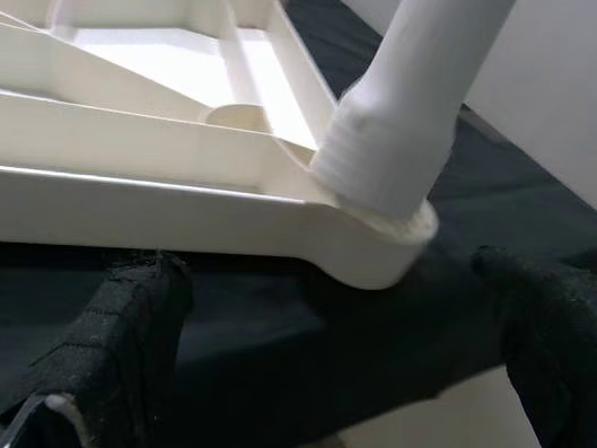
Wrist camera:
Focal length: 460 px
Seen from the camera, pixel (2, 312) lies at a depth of 6.8 inches.
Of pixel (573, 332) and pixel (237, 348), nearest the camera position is pixel (573, 332).
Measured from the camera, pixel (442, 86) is 7.8 inches away.
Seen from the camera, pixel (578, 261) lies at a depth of 13.2 inches.
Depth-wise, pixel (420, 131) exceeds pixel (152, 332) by 5.0 inches.
